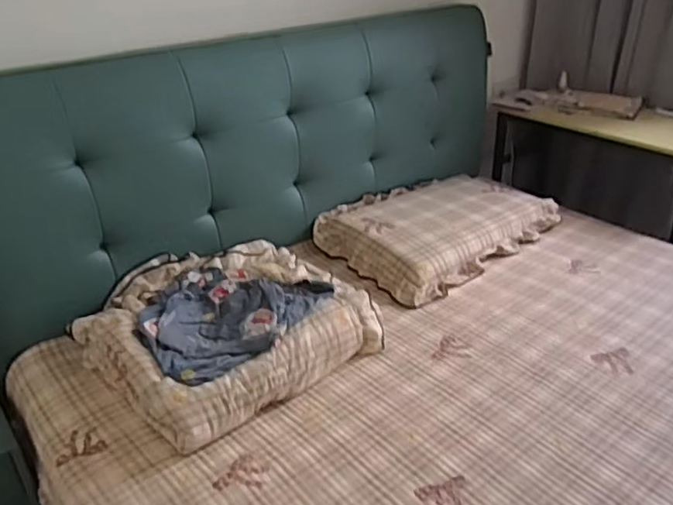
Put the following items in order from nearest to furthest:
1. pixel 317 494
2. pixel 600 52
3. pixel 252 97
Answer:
pixel 317 494, pixel 252 97, pixel 600 52

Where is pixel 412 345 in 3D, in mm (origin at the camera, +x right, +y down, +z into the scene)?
(183, 223, 1463)

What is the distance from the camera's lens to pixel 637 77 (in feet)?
7.493

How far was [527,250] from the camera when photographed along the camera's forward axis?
1.840 metres

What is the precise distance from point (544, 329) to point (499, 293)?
0.182 metres

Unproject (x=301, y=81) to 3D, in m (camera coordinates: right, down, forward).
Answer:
(-0.096, -0.472, 1.679)

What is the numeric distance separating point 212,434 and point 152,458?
4.82 inches

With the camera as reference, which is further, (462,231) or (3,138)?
(462,231)

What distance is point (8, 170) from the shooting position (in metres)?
1.306

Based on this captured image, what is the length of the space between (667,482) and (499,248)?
2.748 feet

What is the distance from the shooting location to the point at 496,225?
181.9 centimetres

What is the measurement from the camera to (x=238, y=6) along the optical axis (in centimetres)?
244.8

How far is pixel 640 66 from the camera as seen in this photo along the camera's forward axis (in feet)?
7.421

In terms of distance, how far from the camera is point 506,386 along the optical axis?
1.323 m

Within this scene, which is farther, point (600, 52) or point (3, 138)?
point (600, 52)

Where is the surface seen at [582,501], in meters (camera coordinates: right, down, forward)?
(0.432, 0.438, 1.068)

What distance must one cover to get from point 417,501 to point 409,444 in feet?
0.431

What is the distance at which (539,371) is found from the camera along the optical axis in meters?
1.369

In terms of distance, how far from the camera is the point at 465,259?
5.665 feet

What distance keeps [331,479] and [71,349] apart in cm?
70.5

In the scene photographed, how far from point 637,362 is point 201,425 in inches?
38.81

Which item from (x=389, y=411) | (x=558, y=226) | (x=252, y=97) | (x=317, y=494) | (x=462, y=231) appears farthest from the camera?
(x=558, y=226)

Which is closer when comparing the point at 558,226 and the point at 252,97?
the point at 252,97
